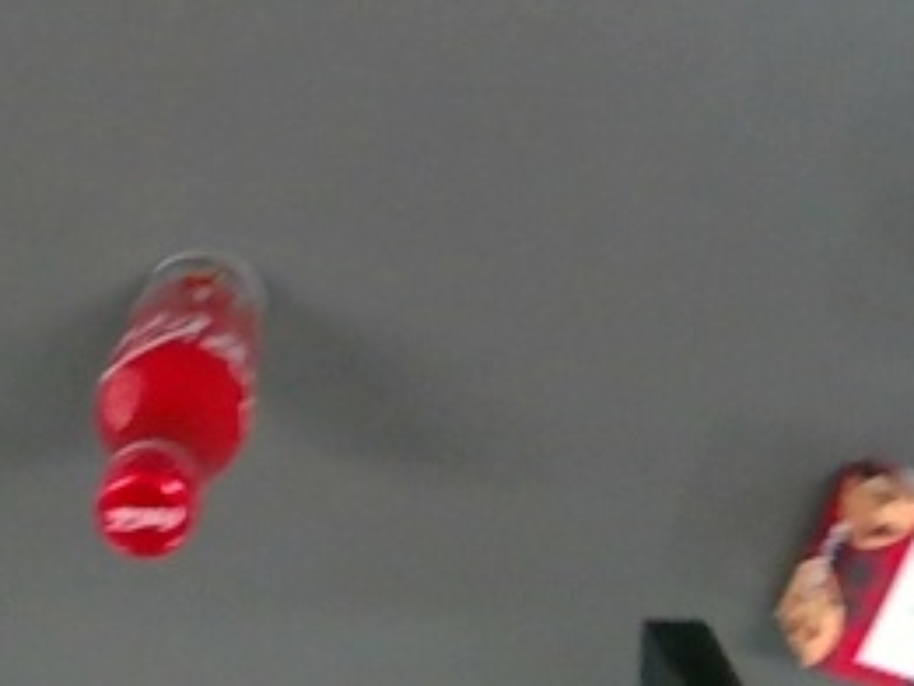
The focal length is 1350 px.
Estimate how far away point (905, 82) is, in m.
0.546
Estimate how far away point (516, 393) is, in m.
0.571
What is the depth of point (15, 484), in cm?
57.6
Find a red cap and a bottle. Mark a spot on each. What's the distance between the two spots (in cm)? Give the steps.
Red cap: at (145, 505), depth: about 38.4 cm
Bottle: at (176, 390), depth: about 42.1 cm
Gap across the image: about 2.8 cm
Depth gap = 42.1 - 38.4 = 3.7 cm
Straight-line distance = sqrt(gap across the image^2 + depth gap^2) = sqrt(2.8^2 + 3.7^2) = 4.6 cm
